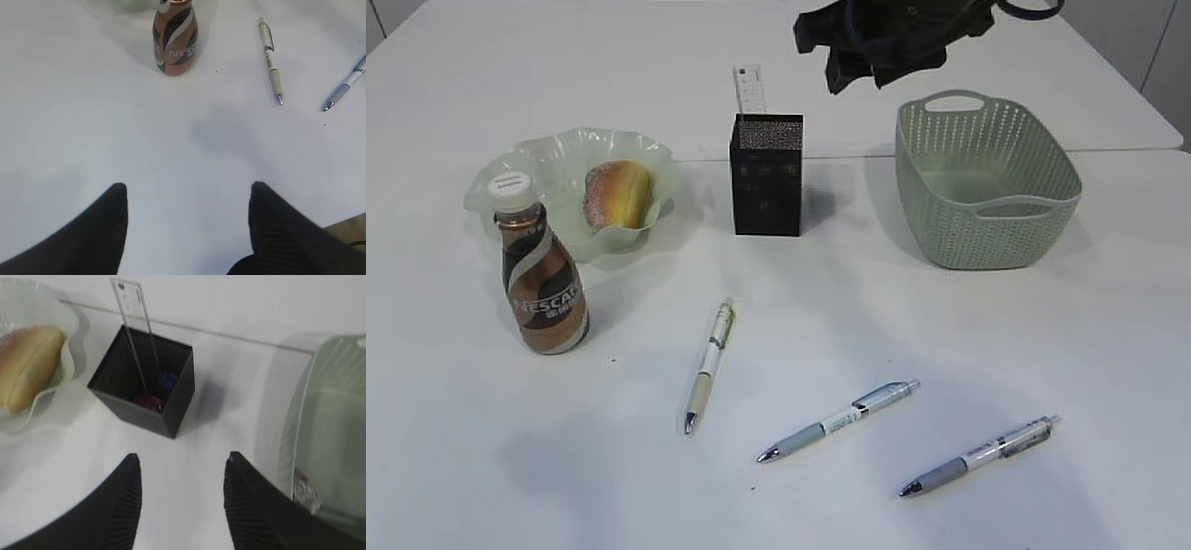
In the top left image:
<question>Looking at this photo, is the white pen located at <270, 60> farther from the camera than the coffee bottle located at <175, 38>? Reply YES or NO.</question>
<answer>YES</answer>
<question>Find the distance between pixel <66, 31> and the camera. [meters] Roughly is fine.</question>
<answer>I'd say 0.42 m.</answer>
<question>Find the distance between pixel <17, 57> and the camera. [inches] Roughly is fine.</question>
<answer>Depth: 16 in.</answer>
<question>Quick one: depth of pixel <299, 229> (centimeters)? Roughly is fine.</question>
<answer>About 8 cm from the camera.</answer>
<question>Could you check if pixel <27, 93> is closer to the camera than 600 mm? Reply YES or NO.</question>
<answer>YES</answer>
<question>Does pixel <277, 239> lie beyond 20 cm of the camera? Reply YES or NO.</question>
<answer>NO</answer>
